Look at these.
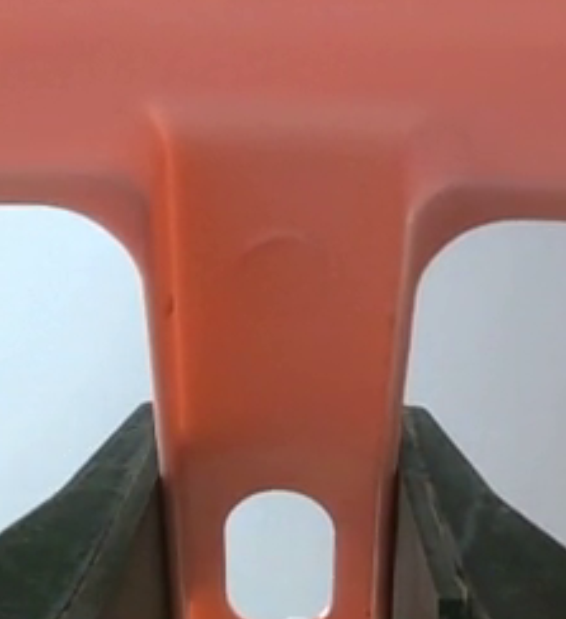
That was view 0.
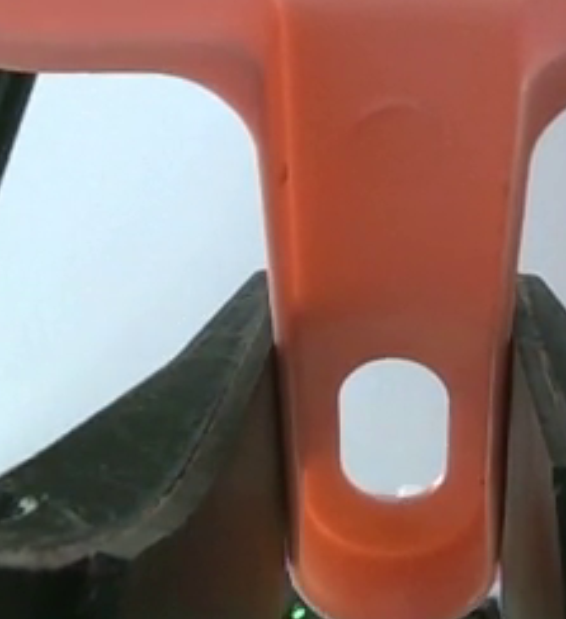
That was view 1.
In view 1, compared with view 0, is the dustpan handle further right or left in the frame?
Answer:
right
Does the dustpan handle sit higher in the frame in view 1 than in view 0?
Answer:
yes
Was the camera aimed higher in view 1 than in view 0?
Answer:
no
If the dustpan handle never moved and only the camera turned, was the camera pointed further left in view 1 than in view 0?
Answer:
yes
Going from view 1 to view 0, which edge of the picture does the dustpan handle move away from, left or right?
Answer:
right
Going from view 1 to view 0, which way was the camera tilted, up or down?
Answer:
up
